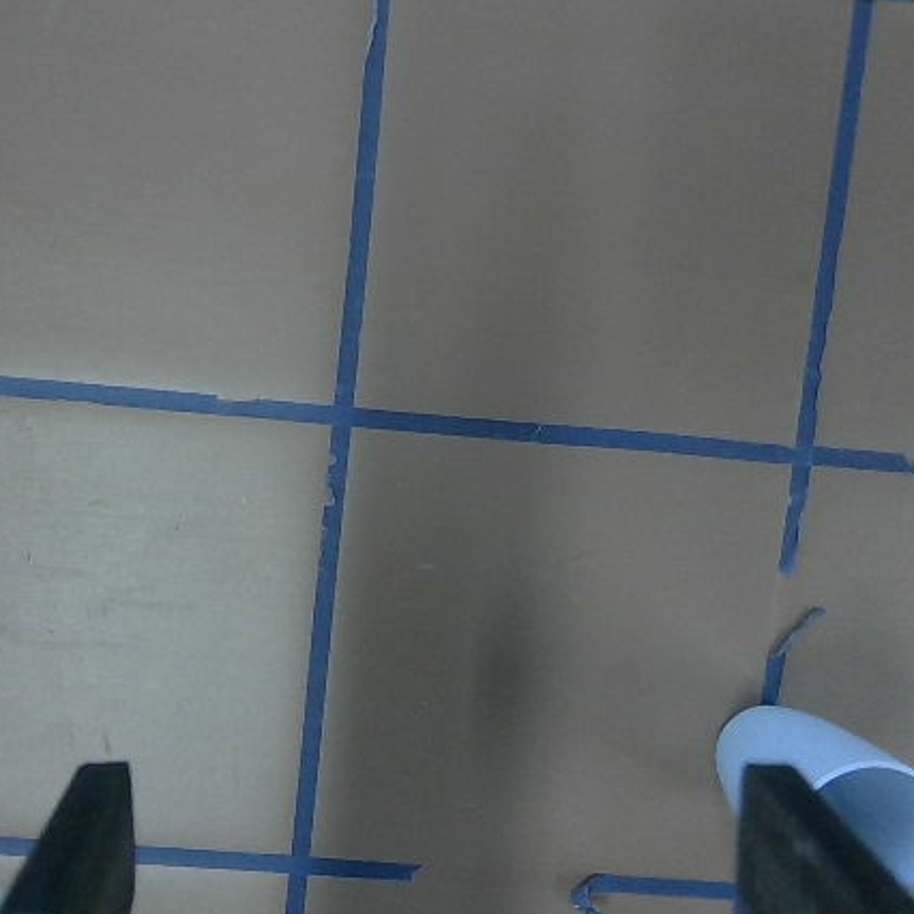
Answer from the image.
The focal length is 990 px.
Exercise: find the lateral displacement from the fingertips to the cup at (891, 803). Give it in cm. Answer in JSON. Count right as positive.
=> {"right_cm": 24.1}
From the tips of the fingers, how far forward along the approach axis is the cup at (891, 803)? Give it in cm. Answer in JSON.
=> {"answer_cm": 29.1}
